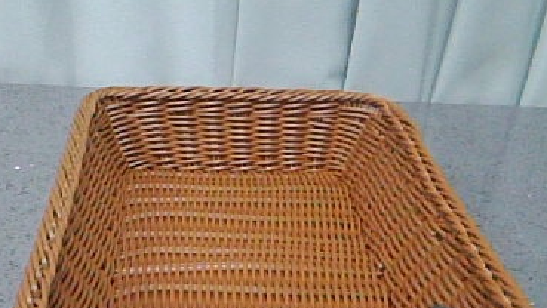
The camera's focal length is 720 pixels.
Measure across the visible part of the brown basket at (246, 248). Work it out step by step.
True span ≈ 24.2 cm
Edge pixels: (23, 278), (502, 265)
Apparent span = √((502 - 23)² + (278 - 265)²) = 479 px
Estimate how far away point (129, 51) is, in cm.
71.7
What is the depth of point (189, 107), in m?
0.556
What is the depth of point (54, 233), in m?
0.382
